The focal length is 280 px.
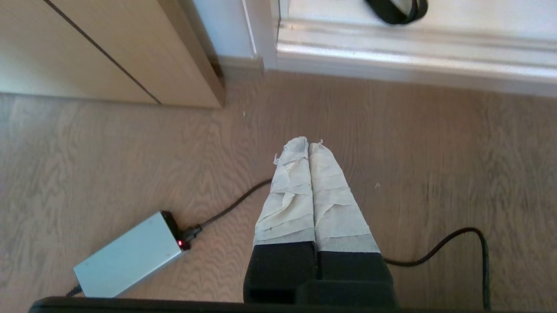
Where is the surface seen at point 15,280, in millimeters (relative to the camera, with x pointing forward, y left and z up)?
(666, 628, -296)

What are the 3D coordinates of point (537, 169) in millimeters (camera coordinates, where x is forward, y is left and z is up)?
(659, -613, -32)

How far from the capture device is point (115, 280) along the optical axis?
59.8 cm

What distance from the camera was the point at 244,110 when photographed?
730 mm

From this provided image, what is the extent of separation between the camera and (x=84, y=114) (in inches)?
29.61

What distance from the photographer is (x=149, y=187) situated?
0.70 metres

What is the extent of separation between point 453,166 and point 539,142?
217 mm

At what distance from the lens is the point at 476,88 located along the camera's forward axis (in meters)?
0.71

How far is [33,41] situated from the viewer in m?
0.48

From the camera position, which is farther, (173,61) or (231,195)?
(231,195)

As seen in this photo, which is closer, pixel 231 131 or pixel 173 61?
pixel 173 61

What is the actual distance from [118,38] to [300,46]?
396 mm

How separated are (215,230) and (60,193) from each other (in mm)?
414

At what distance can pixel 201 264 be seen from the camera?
65.0 cm

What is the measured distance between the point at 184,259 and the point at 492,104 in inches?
33.13

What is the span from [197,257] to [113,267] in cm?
17.6

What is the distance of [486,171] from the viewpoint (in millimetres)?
665

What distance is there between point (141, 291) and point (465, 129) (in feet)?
2.84

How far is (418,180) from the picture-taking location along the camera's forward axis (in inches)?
26.30

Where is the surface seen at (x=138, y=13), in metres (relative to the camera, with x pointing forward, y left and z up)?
(0.386, 0.192, 0.196)
